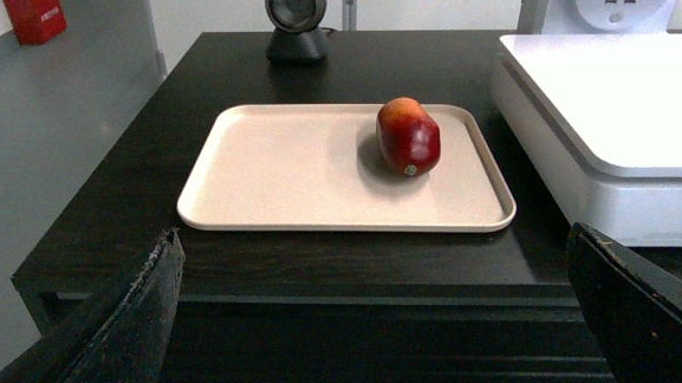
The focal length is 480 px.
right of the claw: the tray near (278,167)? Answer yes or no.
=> No.
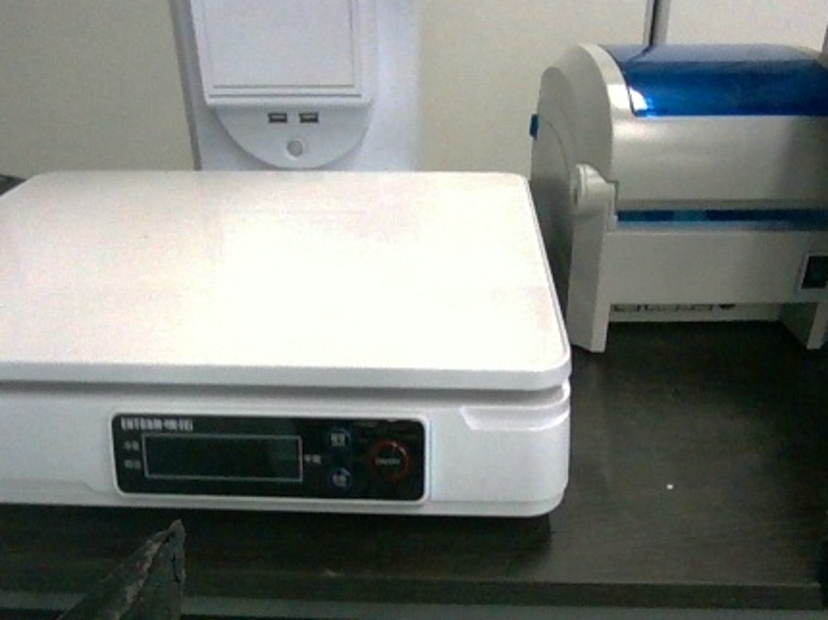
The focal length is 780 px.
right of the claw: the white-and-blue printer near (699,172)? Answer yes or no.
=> Yes.
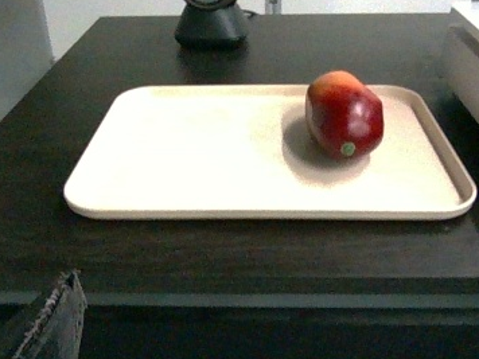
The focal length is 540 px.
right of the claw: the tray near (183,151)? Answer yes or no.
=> No.
